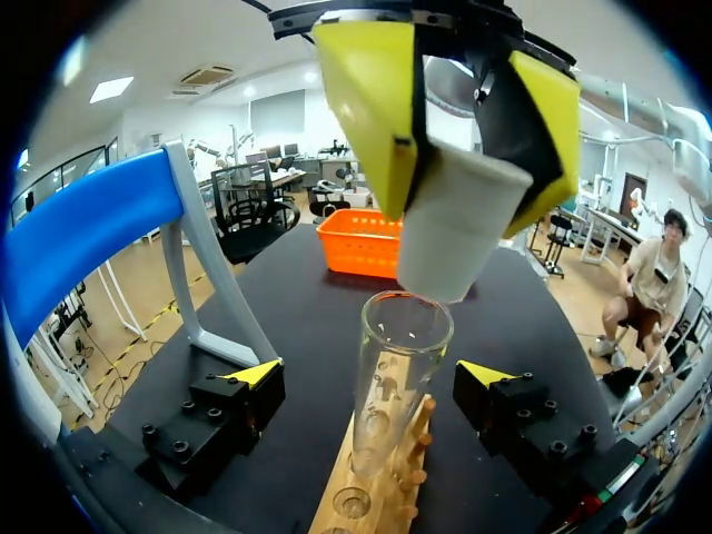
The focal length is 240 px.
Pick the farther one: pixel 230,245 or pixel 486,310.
Pixel 230,245.
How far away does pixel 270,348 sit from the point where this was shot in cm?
Roughly 25.2 centimeters.
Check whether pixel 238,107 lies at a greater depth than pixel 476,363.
Yes.
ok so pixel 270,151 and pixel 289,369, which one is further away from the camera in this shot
Pixel 270,151.
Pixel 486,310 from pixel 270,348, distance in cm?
Roughly 34.4 centimeters.
